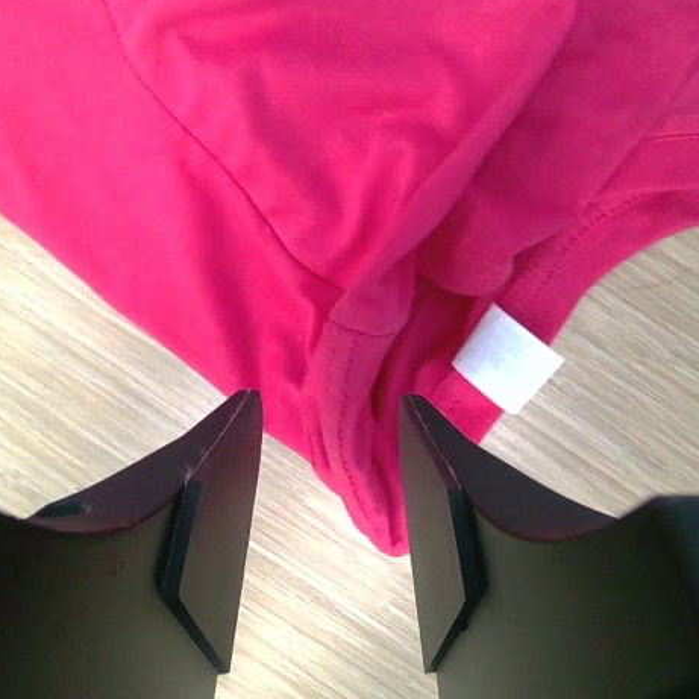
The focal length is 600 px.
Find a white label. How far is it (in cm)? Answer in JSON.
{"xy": [507, 358], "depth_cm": 19.4}
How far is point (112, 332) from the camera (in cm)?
24.9
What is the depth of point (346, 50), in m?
0.20
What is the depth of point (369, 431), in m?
0.22
